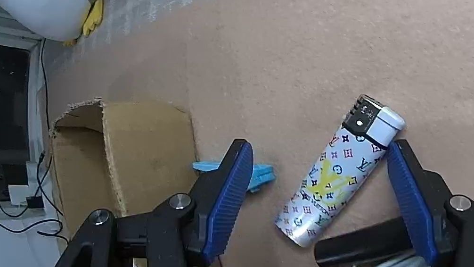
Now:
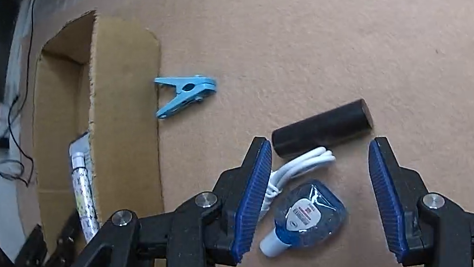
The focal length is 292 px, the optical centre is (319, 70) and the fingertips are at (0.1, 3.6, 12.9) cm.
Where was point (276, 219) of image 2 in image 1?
out of view
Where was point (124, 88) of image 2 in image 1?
[159, 187]
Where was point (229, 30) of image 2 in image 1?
[277, 101]
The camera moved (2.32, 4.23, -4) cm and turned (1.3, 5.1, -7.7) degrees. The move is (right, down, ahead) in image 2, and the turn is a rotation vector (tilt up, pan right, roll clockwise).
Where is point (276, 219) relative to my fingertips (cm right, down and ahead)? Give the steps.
Same point in image 1: out of view, so can't triangulate
Estimated depth ~ 14.3 cm
Right of the camera ~ -2.3 cm
Down from the camera ~ 8.2 cm
From the fingertips = (right, down, depth) - fingertips = (-2.3, 8.2, 14.3) - (0.1, 3.6, 12.9) = (-2.4, 4.6, 1.4) cm
Would the fingertips close on that exact spot? no
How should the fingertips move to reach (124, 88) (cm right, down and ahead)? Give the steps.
Same point in image 1: (159, 187)
Lens distortion: too large to triangulate
Estimated depth ~ 16.2 cm
Right of the camera ~ -13.0 cm
Down from the camera ~ 1.3 cm
From the fingertips = (right, down, depth) - fingertips = (-13.0, 1.3, 16.2) - (0.1, 3.6, 12.9) = (-13.1, -2.3, 3.3) cm
Would the fingertips close on that exact spot? no
